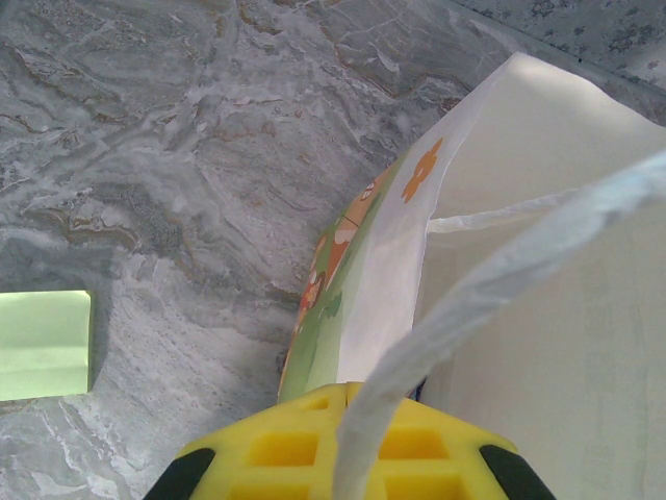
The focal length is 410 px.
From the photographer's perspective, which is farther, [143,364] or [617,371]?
[143,364]

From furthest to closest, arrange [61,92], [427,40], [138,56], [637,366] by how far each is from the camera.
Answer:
[427,40] > [138,56] > [61,92] > [637,366]

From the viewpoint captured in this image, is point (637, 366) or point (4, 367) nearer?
point (637, 366)

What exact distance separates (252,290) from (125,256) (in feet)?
0.350

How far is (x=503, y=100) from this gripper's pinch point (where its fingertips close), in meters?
0.112

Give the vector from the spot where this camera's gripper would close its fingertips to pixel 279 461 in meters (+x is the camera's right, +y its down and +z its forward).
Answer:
(-0.012, 0.002, -0.022)

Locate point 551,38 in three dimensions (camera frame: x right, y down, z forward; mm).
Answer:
(273, -273, 518)

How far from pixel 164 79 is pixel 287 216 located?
168 millimetres

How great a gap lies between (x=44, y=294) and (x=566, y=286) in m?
0.355

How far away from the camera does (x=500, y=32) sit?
1.603 ft

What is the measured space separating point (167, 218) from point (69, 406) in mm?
162

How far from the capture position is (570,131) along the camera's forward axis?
0.149 metres

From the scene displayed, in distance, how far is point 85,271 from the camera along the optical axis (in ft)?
1.063

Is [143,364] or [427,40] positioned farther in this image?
[427,40]

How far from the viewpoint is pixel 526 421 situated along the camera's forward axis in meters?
0.231

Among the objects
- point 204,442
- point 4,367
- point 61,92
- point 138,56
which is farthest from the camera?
point 138,56

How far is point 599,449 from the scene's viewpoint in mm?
190

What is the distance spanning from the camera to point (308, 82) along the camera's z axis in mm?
408

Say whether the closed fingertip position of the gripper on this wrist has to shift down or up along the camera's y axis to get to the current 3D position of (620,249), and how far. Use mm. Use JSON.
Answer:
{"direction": "up", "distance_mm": 36}

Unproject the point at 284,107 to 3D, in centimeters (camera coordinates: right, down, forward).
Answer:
(-5.2, -13.9, 39.6)

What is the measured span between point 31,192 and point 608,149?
15.33 inches

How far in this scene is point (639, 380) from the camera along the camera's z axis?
18.3 centimetres

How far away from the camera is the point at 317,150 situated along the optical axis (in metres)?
0.396

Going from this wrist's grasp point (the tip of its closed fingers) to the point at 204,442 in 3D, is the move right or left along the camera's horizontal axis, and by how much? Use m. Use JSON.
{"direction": "left", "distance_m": 0.023}

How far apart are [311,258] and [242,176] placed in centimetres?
9.8

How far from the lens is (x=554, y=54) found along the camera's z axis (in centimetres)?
50.7

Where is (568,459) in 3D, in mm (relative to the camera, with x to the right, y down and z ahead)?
(115, 104, 202)
